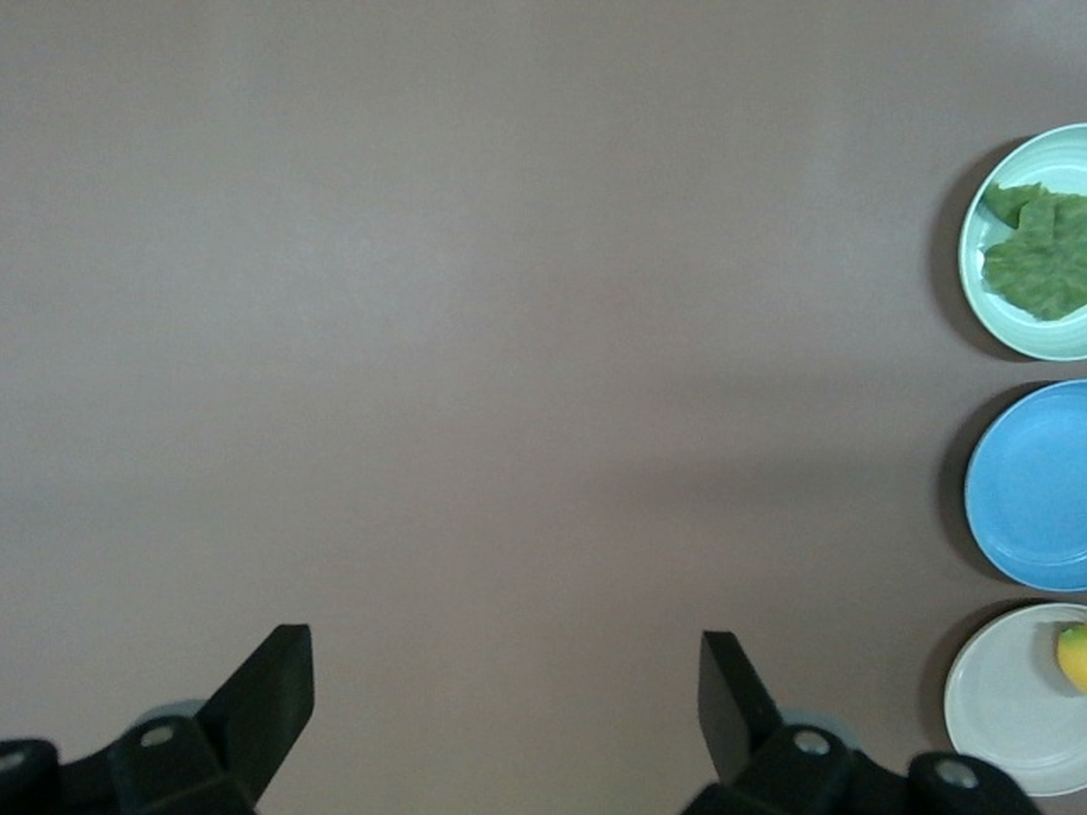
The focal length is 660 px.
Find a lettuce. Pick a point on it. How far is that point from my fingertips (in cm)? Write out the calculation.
Where the fingertips would meet: at (507, 663), depth ≈ 16.4 cm
Lettuce: at (1040, 253), depth ≈ 56.5 cm
Forward = object depth − fingertip depth = 56.5 − 16.4 = 40.1 cm
Right of the fingertips ≈ 43.6 cm
Down from the fingertips ≈ -20.2 cm
Distance = √(forward² + right² + down²) = √(40.1² + 43.6² + (-20.2)²) = 62.6 cm
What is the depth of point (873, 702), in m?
0.645
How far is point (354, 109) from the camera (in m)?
0.569
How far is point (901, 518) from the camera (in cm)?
61.9
